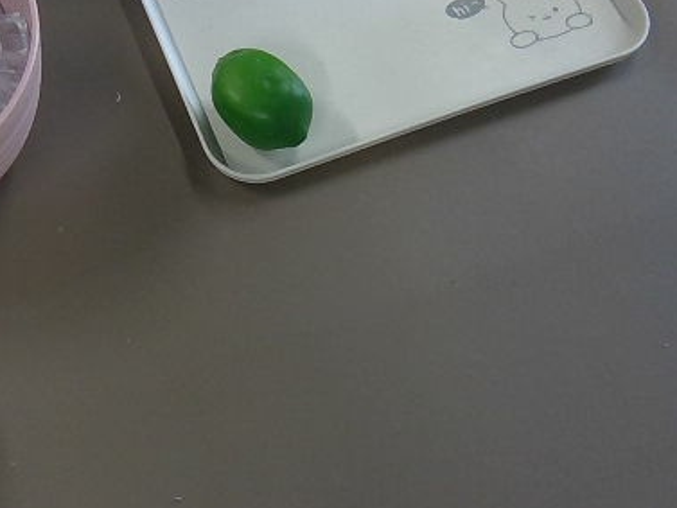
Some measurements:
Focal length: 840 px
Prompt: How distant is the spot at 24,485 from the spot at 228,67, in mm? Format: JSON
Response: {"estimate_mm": 264}

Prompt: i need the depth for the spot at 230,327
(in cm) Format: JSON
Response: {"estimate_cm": 47.1}

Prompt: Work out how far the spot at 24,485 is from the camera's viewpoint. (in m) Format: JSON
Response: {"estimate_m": 0.424}

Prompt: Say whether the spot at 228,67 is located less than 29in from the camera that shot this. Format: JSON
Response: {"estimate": true}

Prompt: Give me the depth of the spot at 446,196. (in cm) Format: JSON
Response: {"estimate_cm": 51.7}

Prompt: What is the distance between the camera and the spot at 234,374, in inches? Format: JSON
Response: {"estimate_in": 18.1}

